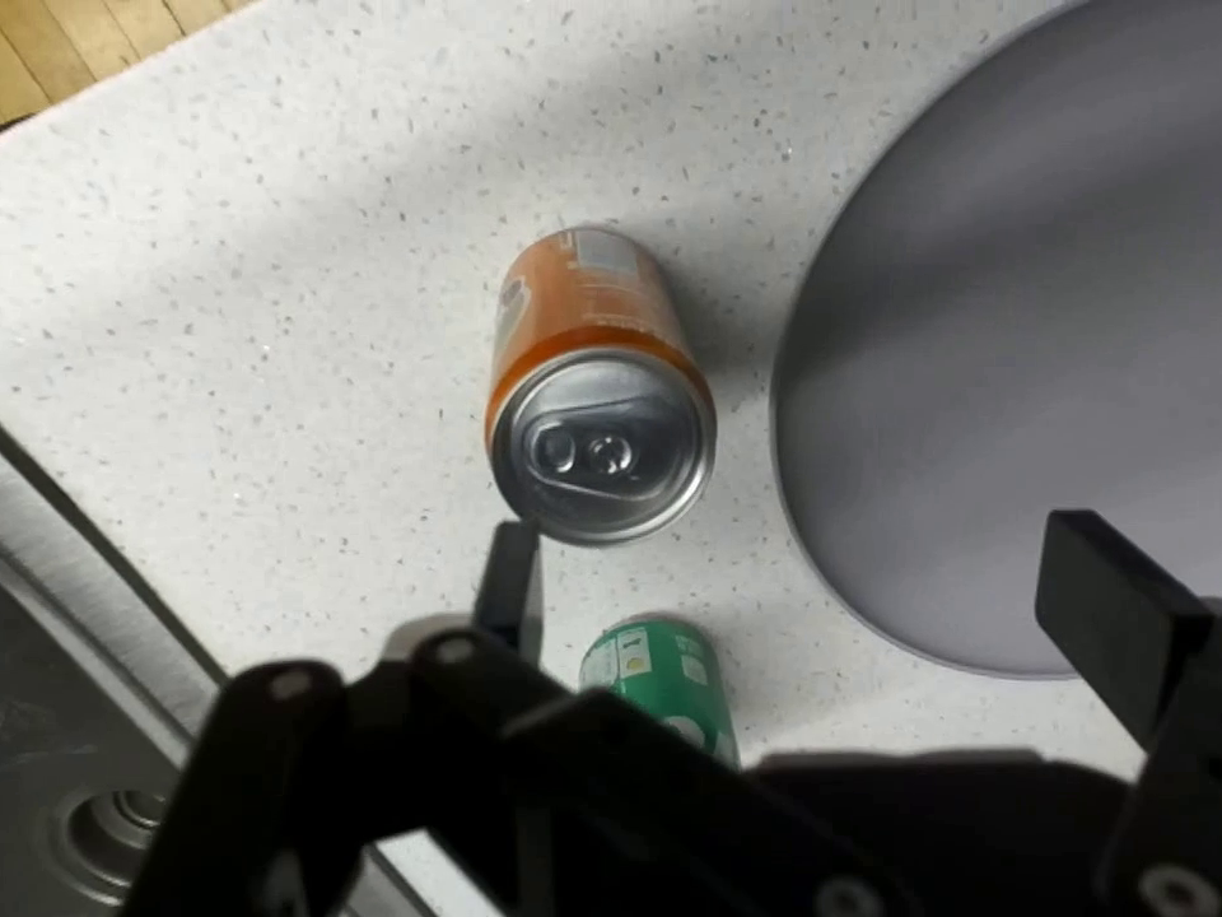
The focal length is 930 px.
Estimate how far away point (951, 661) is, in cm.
37.8
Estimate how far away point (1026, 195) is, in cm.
30.2
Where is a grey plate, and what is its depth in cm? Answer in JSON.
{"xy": [1102, 329], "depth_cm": 32.7}
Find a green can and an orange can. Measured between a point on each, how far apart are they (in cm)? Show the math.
Green can: pixel (651, 657), depth: about 34.6 cm
Orange can: pixel (600, 415), depth: about 21.6 cm
Difference in the image plane: about 8.7 cm
Depth difference = 34.6 - 21.6 = 13.0 cm
Distance = sqrt(difference in the image plane^2 + depth difference^2) = sqrt(8.7^2 + 13.0^2) = 15.6 cm
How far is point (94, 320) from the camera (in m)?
0.301
